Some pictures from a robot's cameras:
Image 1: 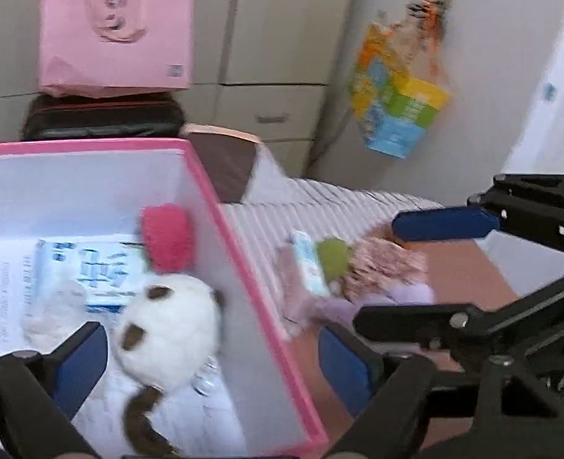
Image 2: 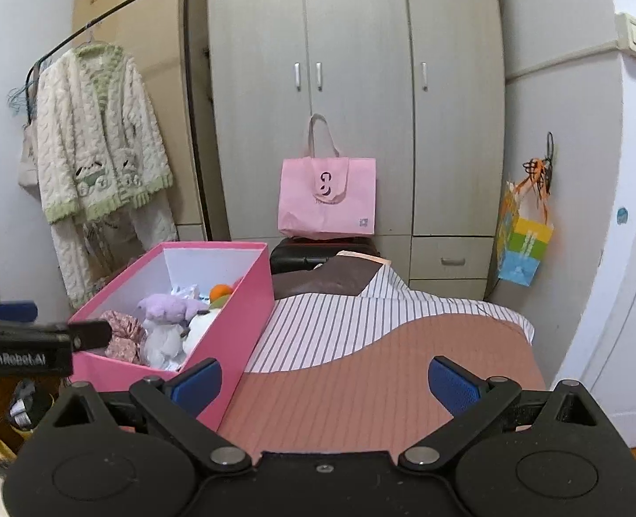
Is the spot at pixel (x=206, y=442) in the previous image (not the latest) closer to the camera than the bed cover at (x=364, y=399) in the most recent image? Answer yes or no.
Yes

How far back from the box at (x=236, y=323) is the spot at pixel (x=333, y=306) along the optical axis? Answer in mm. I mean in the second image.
Approx. 157 mm

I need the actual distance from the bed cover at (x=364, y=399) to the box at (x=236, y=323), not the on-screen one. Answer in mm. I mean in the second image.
Approx. 174 mm

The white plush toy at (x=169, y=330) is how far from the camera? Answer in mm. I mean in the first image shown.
Approx. 295 mm

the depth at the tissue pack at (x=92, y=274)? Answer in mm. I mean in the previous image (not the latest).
Approx. 366 mm

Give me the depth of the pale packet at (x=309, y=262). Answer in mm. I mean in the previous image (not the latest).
Approx. 421 mm

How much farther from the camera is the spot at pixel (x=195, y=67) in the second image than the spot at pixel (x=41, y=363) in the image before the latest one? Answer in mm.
1075 mm

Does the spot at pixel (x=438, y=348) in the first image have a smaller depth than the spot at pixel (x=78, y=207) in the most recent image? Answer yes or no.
Yes

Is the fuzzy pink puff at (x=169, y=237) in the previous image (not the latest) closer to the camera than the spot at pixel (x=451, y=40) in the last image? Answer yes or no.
Yes

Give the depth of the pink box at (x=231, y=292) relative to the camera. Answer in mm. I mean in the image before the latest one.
Approx. 316 mm

